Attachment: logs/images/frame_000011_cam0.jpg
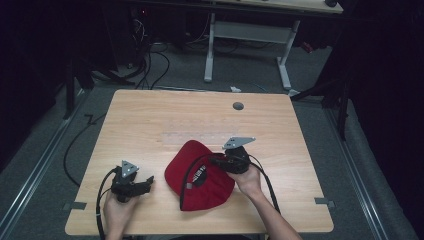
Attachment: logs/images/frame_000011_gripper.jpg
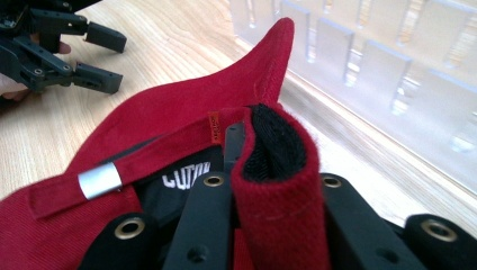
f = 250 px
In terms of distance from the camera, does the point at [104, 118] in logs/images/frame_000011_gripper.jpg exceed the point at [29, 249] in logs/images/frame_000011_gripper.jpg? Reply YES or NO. YES
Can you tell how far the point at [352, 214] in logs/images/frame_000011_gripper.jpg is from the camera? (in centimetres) 6.5 centimetres
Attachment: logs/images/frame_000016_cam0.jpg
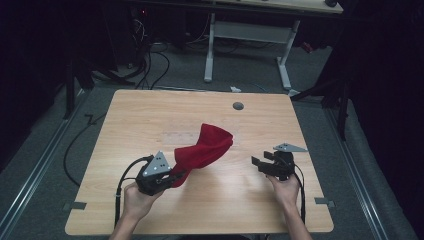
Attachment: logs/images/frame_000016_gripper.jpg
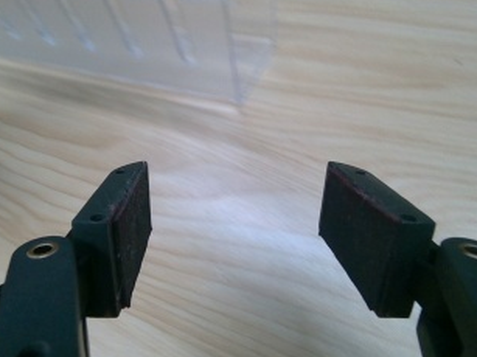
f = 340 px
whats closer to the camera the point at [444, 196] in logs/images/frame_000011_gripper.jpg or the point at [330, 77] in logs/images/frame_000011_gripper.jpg the point at [444, 196] in logs/images/frame_000011_gripper.jpg
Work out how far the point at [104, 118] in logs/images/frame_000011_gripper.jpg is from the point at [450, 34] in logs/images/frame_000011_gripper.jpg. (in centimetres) 28.7 centimetres
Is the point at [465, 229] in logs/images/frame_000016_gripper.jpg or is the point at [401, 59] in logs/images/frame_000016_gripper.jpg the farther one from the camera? the point at [401, 59] in logs/images/frame_000016_gripper.jpg
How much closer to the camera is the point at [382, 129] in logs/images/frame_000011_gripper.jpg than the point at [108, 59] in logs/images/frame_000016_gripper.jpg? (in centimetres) 3.8 centimetres
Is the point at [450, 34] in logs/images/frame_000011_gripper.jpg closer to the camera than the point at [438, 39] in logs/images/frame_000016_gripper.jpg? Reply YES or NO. YES
